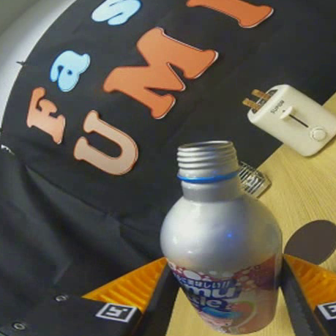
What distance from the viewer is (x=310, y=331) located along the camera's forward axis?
55 millimetres

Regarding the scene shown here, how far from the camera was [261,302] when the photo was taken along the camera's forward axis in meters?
0.107

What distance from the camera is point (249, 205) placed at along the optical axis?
0.348 feet

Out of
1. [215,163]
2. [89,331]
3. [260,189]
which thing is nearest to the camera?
[89,331]

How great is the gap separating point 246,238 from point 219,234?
0.041ft

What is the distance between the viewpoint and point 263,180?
44.5 centimetres

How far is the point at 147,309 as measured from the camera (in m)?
0.086

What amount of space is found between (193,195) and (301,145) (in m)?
0.316

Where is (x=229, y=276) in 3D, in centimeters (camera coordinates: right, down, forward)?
(2.6, 5.7, 9.7)

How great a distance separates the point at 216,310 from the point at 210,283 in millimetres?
28

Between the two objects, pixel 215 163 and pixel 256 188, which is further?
pixel 256 188

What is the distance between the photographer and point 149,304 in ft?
0.295

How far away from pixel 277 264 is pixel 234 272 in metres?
0.028

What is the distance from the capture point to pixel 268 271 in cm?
10.2

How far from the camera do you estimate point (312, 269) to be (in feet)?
0.332

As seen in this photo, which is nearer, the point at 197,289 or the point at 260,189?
the point at 197,289

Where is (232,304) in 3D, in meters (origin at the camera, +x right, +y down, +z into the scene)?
(0.030, 0.082, 0.104)
